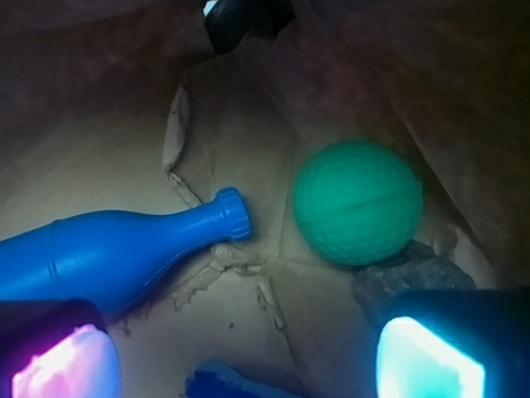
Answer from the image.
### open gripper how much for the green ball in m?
Roughly 0.040 m

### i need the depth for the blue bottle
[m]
Roughly 0.105 m

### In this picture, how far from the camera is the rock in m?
Roughly 0.104 m

